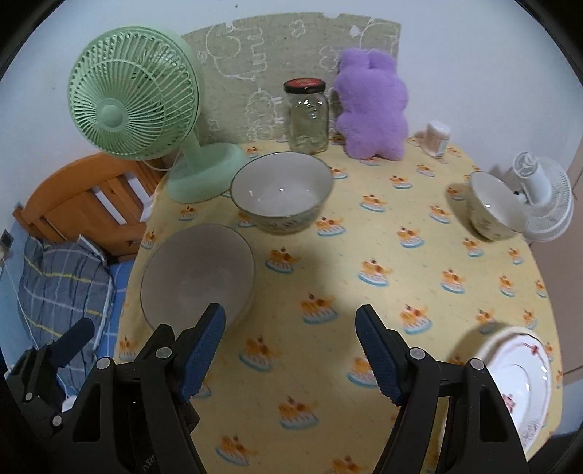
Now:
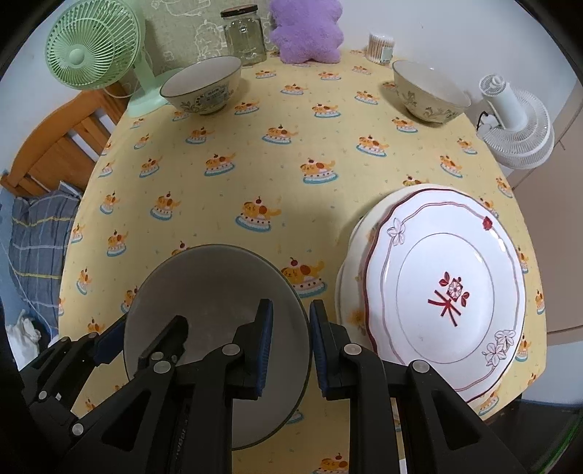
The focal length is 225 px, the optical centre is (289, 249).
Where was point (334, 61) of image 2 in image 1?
[398, 158]
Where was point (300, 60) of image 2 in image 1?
[367, 156]
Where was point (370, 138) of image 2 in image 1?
[450, 271]
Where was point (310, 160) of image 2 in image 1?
[408, 307]
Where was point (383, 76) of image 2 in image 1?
[444, 178]
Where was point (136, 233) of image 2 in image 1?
[223, 378]
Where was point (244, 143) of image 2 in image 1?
[340, 281]
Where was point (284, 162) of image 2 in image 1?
[385, 310]
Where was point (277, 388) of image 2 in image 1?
out of view
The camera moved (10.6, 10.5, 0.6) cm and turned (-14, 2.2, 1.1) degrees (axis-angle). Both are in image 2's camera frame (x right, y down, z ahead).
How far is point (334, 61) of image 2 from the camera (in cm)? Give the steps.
Match in image 1: (398, 158)
Lens distortion: too large to triangulate
Depth: about 32.1 cm
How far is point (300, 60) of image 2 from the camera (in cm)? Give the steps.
Match in image 1: (367, 156)
Lens distortion: too large to triangulate
Depth: about 32.2 cm
